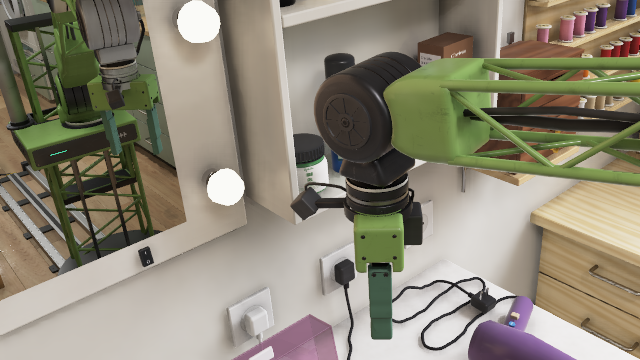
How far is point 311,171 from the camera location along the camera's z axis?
0.903 meters

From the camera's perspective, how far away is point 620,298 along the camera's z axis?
1.505 m

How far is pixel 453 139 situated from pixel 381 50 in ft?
1.950

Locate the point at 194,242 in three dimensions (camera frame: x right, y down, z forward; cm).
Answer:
(-18.5, 9.2, 90.7)

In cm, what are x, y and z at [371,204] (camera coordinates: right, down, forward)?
(5.0, 2.4, 59.9)

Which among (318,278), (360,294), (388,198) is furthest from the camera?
(360,294)

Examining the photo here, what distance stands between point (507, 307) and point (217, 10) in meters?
0.806

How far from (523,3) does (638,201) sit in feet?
2.145

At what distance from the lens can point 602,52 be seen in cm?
151.2

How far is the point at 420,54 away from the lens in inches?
41.46

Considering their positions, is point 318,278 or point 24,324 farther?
point 318,278

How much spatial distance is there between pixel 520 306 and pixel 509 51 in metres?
0.498

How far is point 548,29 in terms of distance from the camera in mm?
1301

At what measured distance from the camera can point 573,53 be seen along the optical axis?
3.873 ft

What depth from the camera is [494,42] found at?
1.054m

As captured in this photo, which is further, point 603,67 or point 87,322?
point 87,322

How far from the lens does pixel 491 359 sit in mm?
1022

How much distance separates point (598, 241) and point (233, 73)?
3.335ft

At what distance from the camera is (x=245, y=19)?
0.795 m

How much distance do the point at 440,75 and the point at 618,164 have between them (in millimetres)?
1493

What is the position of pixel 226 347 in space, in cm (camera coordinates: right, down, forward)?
(-16.0, 28.6, 105.0)

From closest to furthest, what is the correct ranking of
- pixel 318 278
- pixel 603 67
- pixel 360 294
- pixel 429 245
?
pixel 603 67, pixel 318 278, pixel 360 294, pixel 429 245

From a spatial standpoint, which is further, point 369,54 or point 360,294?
point 360,294
